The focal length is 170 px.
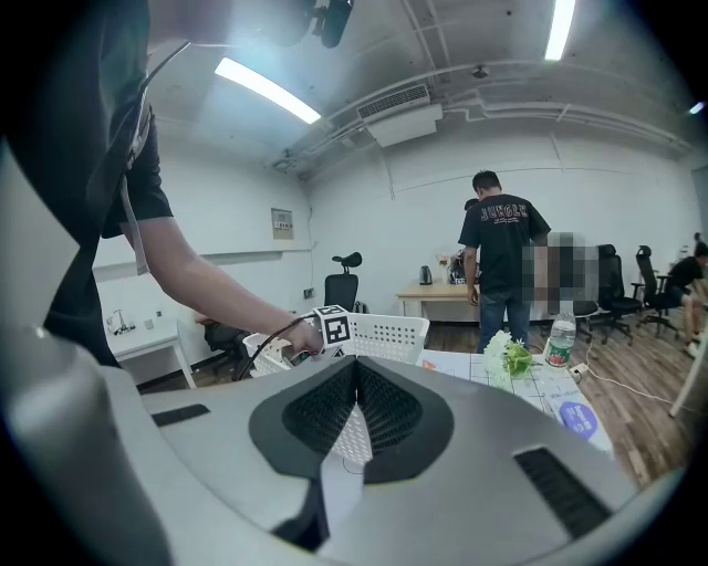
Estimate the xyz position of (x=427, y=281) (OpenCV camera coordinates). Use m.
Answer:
(0.827, 0.040, 1.893)

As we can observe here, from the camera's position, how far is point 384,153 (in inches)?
93.58

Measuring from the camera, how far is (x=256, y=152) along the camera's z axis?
220.6cm

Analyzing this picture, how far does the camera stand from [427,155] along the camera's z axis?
81.24 inches

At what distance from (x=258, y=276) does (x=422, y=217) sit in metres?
2.75

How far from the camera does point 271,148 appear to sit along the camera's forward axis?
220.2 centimetres

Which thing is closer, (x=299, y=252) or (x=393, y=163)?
(x=393, y=163)

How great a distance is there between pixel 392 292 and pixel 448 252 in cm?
107.9

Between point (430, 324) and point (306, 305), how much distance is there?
2.40 metres

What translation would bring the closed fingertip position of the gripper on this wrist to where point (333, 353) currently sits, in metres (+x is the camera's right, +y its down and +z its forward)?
(-0.042, 0.098, 0.210)

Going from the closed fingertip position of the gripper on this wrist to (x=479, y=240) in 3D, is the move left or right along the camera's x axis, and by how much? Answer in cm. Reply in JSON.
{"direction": "right", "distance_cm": 77.4}

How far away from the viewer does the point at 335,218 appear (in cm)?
305.8

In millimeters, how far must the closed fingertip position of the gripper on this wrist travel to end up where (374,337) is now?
337

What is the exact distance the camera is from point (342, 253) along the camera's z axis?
10.145 feet

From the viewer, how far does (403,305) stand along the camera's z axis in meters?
1.64

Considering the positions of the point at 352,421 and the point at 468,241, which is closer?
the point at 352,421

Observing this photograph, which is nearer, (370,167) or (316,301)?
(370,167)

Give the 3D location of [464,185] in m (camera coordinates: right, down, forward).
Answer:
(1.465, -1.283, 1.902)

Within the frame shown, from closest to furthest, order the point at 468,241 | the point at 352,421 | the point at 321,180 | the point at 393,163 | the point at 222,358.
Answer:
the point at 352,421
the point at 468,241
the point at 222,358
the point at 393,163
the point at 321,180

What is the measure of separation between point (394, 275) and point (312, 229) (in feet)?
6.49

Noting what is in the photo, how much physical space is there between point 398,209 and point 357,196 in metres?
0.80

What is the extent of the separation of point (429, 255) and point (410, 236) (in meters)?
0.41

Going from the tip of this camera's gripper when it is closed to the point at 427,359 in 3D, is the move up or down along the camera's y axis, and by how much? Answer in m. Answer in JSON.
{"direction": "down", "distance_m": 0.230}

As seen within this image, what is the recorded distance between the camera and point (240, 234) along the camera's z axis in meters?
2.23

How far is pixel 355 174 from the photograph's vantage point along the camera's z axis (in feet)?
8.87

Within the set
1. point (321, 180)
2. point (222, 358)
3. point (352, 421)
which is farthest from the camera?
point (321, 180)

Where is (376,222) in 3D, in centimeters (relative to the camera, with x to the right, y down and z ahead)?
(31.1, -91.4, 266.7)
